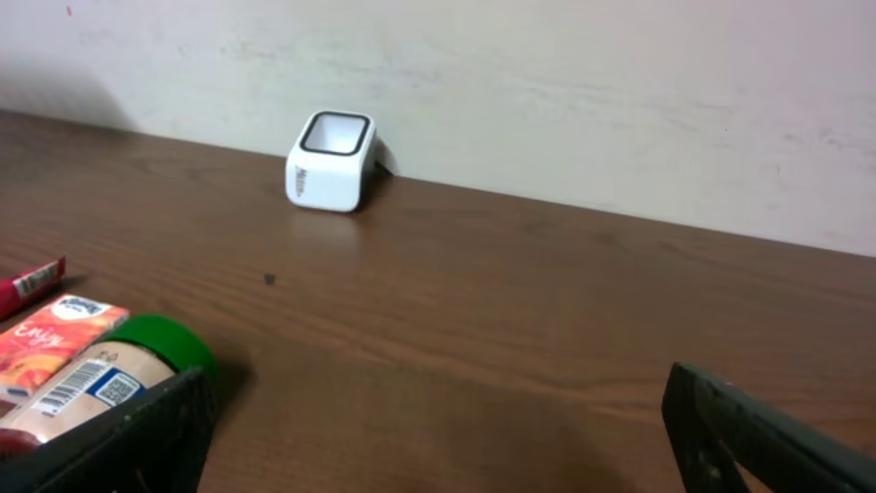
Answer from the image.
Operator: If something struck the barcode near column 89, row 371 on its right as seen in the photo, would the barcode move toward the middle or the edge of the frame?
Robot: The edge.
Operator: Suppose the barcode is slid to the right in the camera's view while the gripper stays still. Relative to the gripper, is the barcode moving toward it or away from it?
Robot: Toward it.
